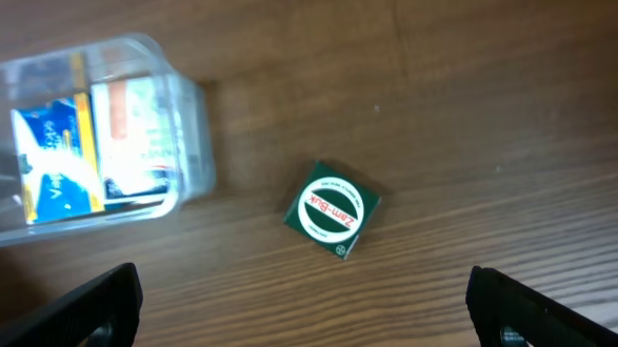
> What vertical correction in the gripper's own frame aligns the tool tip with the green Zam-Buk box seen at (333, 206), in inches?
The TCP, moving up or down in the gripper frame to center on the green Zam-Buk box seen at (333, 206), needs to go 3.5 inches down.
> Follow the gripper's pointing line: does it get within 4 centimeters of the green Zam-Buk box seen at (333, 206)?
no
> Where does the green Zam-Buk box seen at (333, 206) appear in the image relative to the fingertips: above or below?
In the image, the green Zam-Buk box seen at (333, 206) is above the fingertips.
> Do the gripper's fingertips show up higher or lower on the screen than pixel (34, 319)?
In the image, the gripper's fingertips appear higher than pixel (34, 319).
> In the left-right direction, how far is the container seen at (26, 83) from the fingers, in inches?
To be in line with the container seen at (26, 83), the fingertips should slide 9.7 inches to the left.
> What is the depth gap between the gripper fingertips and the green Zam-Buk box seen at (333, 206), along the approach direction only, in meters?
The forward distance from the fingertips along the tool axis to the green Zam-Buk box seen at (333, 206) is 0.176 meters.
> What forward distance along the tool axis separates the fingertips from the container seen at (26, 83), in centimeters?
Ignoring sideways offset, the container seen at (26, 83) is ahead of the fingertips along the gripper's axis by 21.7 centimeters.
